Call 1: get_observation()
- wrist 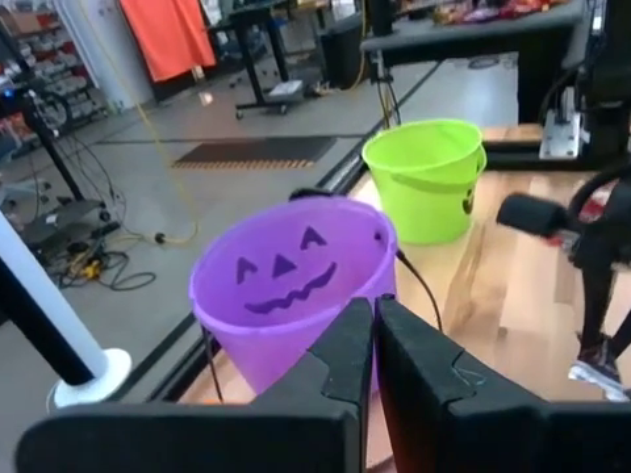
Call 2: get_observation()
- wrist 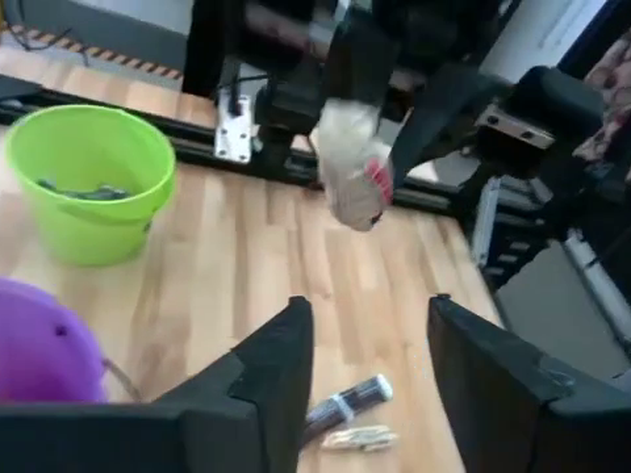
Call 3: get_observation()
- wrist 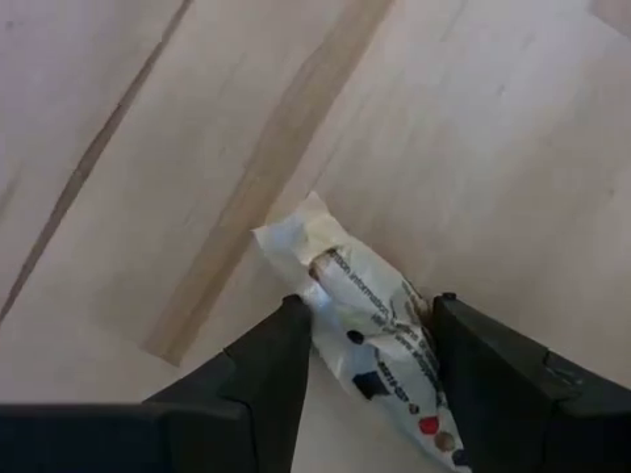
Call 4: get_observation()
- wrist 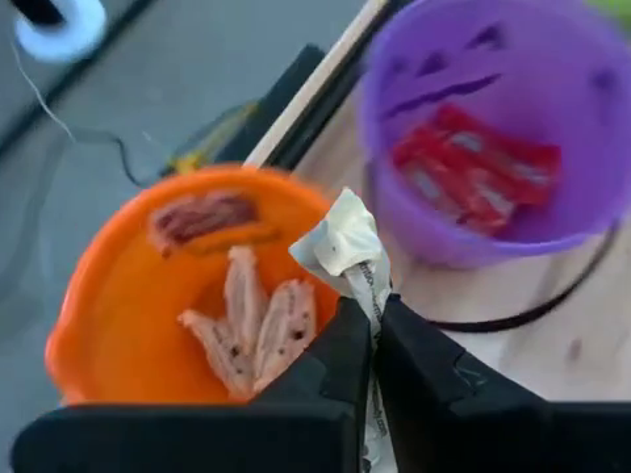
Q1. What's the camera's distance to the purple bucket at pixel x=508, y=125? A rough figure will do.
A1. 35 cm.

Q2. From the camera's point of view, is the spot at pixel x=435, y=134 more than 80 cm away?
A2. No.

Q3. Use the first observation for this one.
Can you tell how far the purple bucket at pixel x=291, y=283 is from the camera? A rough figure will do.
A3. 45 cm.

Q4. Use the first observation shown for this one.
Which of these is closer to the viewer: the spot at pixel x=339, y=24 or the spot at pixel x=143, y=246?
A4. The spot at pixel x=143, y=246.

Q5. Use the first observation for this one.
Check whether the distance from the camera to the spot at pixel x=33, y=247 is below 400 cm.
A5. Yes.

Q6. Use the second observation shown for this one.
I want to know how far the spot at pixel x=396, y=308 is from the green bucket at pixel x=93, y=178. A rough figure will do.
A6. 42 cm.

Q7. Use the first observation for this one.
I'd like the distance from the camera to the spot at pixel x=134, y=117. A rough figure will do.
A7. 560 cm.

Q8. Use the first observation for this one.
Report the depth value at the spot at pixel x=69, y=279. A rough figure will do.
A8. 254 cm.

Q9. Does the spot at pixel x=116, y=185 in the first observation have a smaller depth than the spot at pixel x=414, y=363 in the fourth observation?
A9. No.

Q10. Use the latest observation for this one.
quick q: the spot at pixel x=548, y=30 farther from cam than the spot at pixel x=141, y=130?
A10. No.

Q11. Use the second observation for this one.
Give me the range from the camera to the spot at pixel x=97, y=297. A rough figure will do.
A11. 45 cm.

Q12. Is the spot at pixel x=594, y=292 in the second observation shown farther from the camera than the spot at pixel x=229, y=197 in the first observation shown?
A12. No.

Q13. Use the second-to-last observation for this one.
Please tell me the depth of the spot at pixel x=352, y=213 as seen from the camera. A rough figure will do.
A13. 10 cm.

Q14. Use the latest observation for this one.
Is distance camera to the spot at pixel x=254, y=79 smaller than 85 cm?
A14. No.

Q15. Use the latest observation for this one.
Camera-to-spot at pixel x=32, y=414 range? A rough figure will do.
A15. 119 cm.

